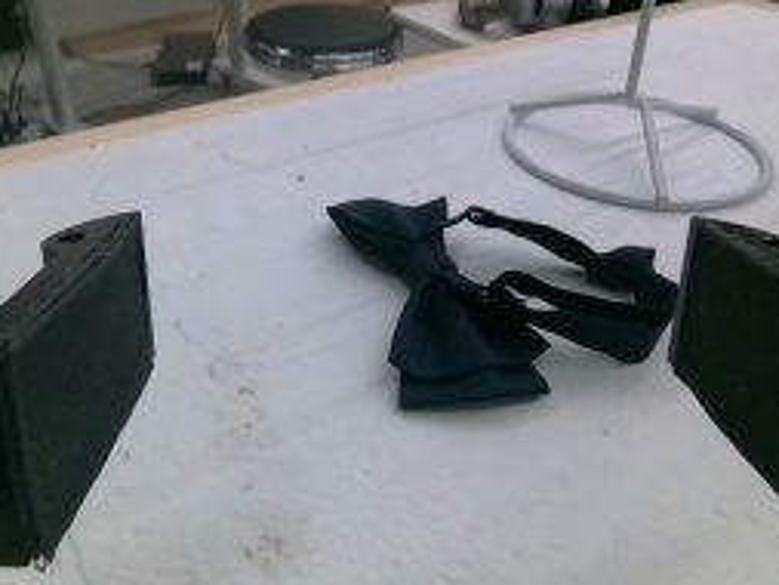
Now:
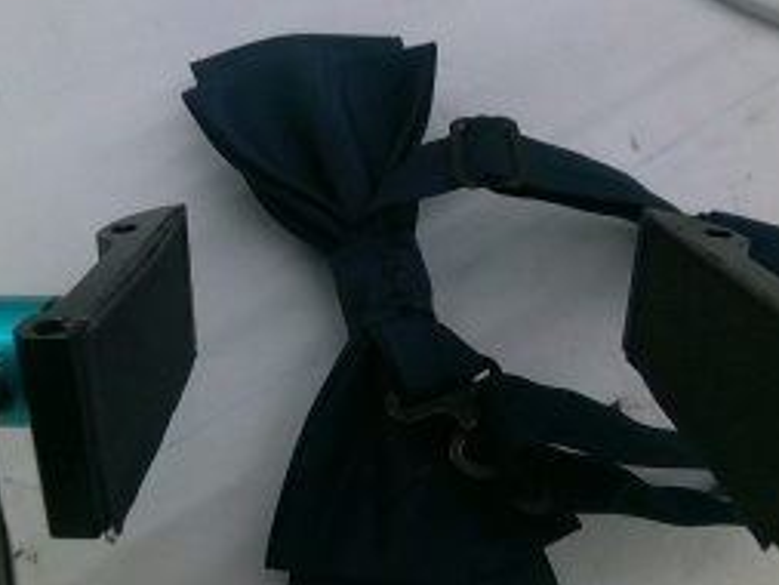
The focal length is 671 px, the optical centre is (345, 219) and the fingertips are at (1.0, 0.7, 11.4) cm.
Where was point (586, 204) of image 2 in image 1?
[542, 241]
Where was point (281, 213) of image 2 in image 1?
[378, 251]
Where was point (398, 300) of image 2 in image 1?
[441, 263]
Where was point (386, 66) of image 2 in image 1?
[423, 202]
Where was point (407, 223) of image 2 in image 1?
[440, 237]
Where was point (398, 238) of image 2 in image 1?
[438, 242]
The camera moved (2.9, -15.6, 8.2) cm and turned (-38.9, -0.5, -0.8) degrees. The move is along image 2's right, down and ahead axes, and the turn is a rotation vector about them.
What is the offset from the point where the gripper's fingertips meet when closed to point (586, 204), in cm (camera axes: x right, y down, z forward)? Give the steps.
Same point in image 1: (542, 241)
Lens distortion: small
Corrected for the turn = (542, 241) rotated by (38.9, 0.5, 0.8) degrees = (602, -284)
Shift in y = -284 - 204 = -488 px
Pixels from centre = -284 - 219 = -503 px
Depth = (focal length · move down - pixels from centre · move ahead) / shift = (671 · (-15.6) - (-503) · 8.2) / (-488) = (-10467.6 - (-4124.6)) / (-488) = -6343 / (-488) = 13.0 cm
Right of the camera = (x - centre x) · depth / focal length = (586 - 345) · 13.0 / 671 = 4.7 cm
Down from the camera = (y - centre y) · depth / focal length = (204 - 219) · 13.0 / 671 = -0.3 cm
Offset = (right, down, depth) - fingertips = (4.7, -0.3, 13.0) - (1.0, 0.7, 11.4) = (3.7, -1.0, 1.6) cm
Would the fingertips close on that exact spot? no
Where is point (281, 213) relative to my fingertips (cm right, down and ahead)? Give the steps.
Same point in image 1: (378, 251)
Lens distortion: small
Corrected for the turn = (378, 251) rotated by (38.9, 0.5, 0.8) degrees = (396, -271)
Shift in y = -271 - 213 = -484 px
Pixels from centre = -271 - 219 = -490 px
Depth = (focal length · move down - pixels from centre · move ahead) / shift = (671 · (-15.6) - (-490) · 8.2) / (-484) = (-10467.6 - (-4018)) / (-484) = -6449.6 / (-484) = 13.3 cm
Right of the camera = (x - centre x) · depth / focal length = (281 - 345) · 13.3 / 671 = -1.3 cm
Down from the camera = (y - centre y) · depth / focal length = (213 - 219) · 13.3 / 671 = -0.1 cm
Offset = (right, down, depth) - fingertips = (-1.3, -0.1, 13.3) - (1.0, 0.7, 11.4) = (-2.3, -0.8, 1.9) cm
Would the fingertips close on that exact spot? no
